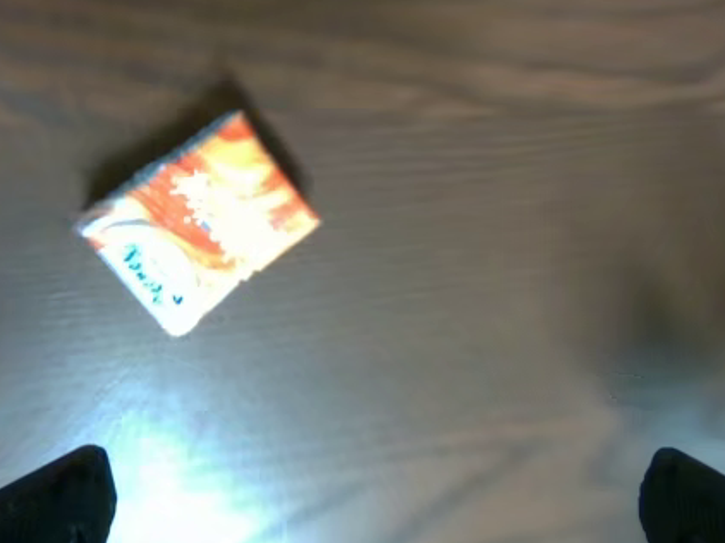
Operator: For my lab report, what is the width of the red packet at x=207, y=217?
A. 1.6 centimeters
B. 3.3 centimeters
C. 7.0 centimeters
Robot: C.
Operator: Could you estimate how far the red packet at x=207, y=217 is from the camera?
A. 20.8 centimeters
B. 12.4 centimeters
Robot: A.
